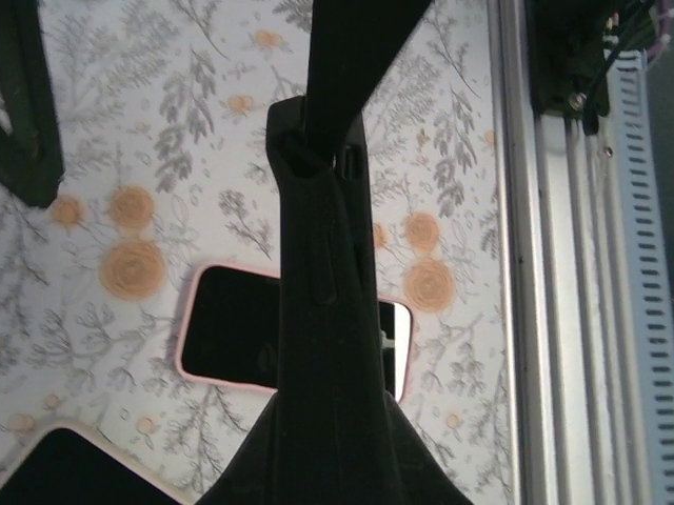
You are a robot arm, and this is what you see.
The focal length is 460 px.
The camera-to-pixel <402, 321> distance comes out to 0.324 m.
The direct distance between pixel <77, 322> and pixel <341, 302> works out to 0.253 m.
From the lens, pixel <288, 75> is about 0.337 m away.
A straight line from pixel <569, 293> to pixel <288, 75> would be 0.274 m long.
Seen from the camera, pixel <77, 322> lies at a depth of 0.271 m.
